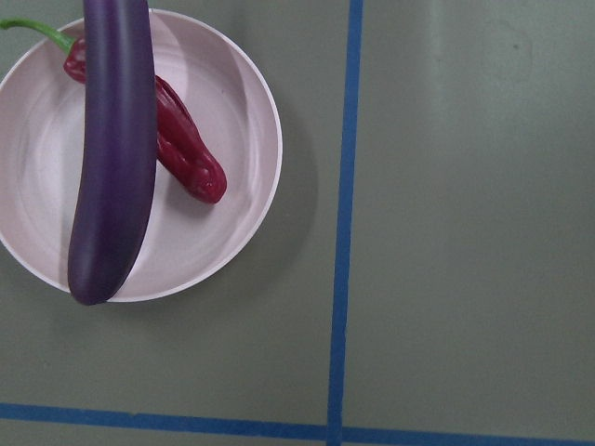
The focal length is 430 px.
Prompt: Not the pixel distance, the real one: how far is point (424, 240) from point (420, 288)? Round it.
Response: roughly 3 cm

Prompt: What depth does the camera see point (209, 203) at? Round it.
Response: roughly 31 cm

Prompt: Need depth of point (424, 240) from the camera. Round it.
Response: roughly 31 cm

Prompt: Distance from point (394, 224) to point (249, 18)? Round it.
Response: roughly 19 cm

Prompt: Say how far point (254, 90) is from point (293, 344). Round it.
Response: roughly 18 cm

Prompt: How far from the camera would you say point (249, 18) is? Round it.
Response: roughly 33 cm

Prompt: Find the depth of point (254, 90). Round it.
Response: roughly 31 cm

